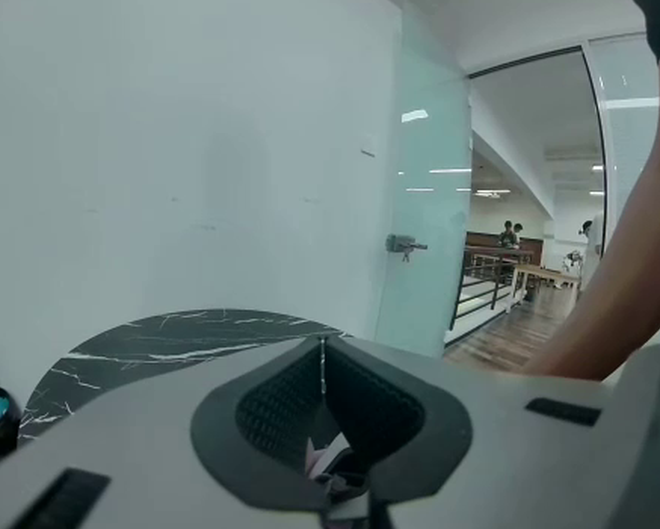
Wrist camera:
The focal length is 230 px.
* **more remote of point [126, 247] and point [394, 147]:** point [394, 147]
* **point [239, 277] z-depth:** 79.9 cm
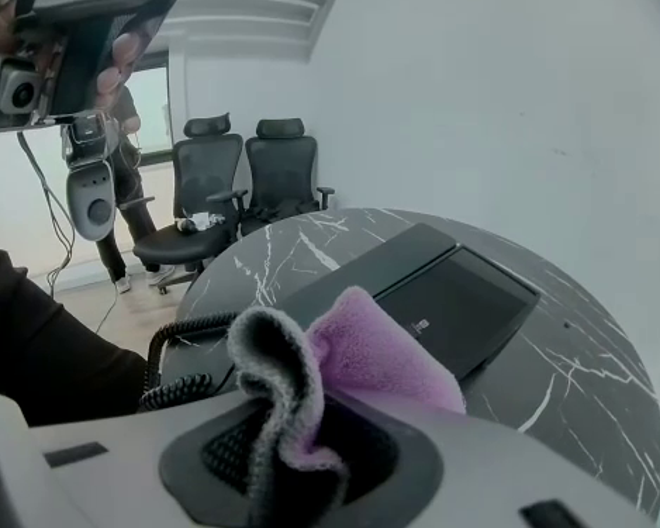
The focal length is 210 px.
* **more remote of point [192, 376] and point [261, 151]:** point [261, 151]
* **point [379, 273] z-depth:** 16.3 cm
